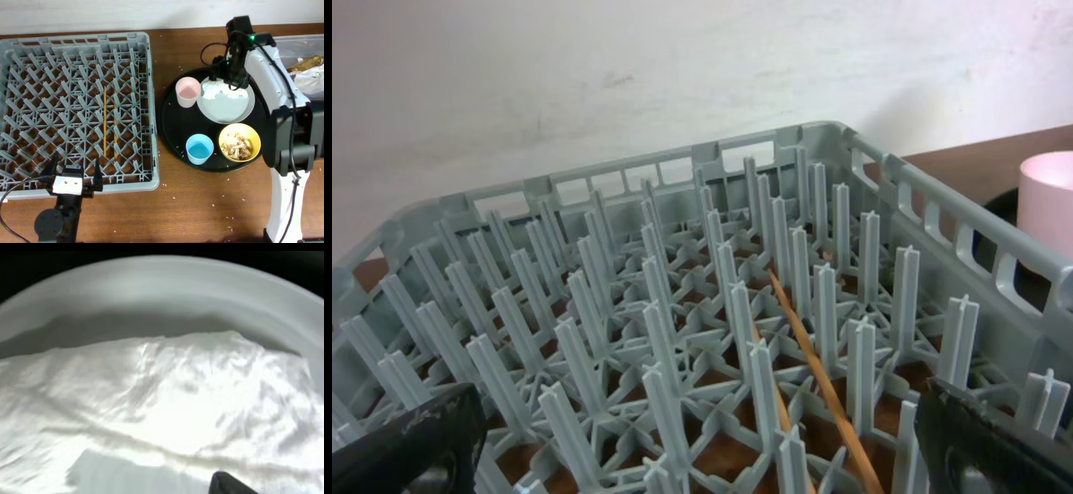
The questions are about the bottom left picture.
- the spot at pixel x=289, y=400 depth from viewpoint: 14.8 cm
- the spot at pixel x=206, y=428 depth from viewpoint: 15.2 cm
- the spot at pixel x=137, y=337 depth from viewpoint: 13.6 cm
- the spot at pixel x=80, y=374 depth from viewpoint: 12.9 cm
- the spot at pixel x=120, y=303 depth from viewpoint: 13.3 cm
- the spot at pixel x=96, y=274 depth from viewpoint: 12.4 cm
